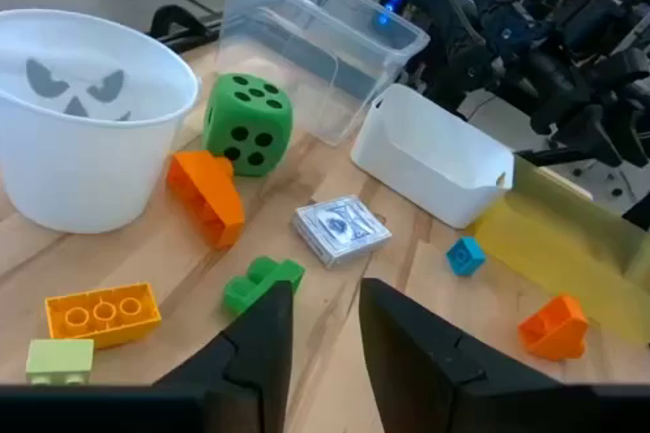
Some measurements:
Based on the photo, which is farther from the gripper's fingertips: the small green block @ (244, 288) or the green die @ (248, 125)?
The green die.
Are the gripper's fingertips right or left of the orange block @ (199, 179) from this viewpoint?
Right.
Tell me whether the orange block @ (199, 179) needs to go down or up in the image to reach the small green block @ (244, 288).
Down.
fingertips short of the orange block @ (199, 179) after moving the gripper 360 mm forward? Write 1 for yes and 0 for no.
0
